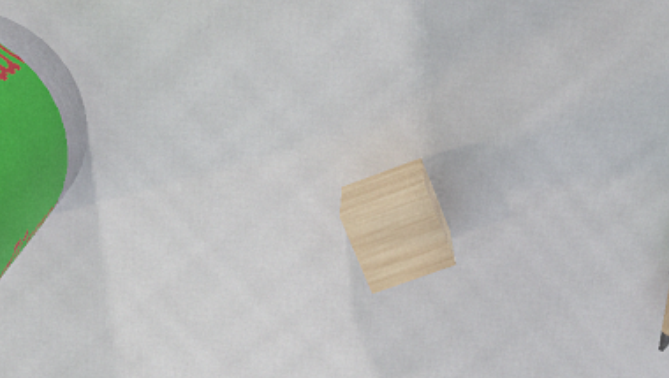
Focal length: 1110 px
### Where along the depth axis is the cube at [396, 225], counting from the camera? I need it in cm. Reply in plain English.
The cube at [396, 225] sits 20.3 centimetres from the camera.

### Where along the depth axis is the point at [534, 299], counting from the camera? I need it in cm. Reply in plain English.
The point at [534, 299] sits 22.6 centimetres from the camera.

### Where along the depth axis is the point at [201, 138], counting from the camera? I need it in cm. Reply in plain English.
The point at [201, 138] sits 21.7 centimetres from the camera.

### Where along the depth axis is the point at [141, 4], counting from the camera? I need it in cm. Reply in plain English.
The point at [141, 4] sits 20.8 centimetres from the camera.

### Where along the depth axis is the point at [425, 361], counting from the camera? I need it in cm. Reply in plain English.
The point at [425, 361] sits 23.1 centimetres from the camera.

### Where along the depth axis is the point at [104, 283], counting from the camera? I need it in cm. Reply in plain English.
The point at [104, 283] sits 22.8 centimetres from the camera.

